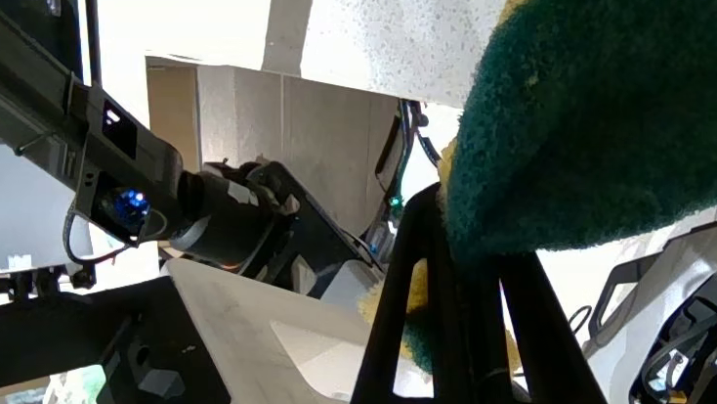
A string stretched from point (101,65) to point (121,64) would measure 12.1 centimeters.
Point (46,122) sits 50.2 centimeters from the camera.
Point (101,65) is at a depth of 139.2 centimeters.
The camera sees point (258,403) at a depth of 26.1 centimeters.
